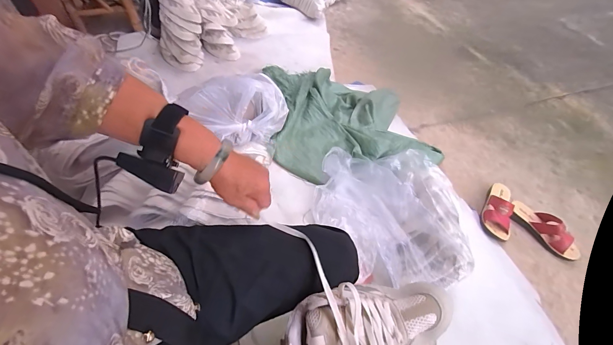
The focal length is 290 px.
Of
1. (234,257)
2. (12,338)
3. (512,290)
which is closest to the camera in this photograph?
(12,338)

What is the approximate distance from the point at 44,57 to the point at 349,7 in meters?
2.074

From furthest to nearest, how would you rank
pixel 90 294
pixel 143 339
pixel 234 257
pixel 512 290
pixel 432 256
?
1. pixel 512 290
2. pixel 432 256
3. pixel 234 257
4. pixel 143 339
5. pixel 90 294

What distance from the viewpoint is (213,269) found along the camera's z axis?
1.147 ft

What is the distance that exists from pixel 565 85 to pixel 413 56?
2.961 ft

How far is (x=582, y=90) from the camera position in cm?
166.2

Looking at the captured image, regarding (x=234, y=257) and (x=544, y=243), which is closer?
(x=234, y=257)

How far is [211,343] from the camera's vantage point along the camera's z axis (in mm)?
347

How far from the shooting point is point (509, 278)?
84.2 cm

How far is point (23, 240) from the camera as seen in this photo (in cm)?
15.6

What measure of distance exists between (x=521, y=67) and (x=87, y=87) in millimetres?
2071

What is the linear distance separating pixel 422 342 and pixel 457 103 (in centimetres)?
121.6

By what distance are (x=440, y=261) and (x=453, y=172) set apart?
485mm

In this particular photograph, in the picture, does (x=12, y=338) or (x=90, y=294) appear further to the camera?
(x=90, y=294)

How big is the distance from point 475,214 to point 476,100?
26.84 inches

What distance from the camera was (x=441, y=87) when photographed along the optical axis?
4.526 feet

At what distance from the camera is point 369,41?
5.335 feet

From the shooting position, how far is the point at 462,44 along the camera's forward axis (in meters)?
1.787

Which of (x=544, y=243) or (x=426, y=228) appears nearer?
(x=426, y=228)

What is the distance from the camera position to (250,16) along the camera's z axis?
4.853 ft

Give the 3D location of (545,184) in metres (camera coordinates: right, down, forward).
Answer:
(0.931, 0.047, 1.136)

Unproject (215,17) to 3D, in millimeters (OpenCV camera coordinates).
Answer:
(-428, -730, 1372)

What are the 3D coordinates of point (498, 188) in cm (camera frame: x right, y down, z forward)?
(68.5, 5.7, 104.4)
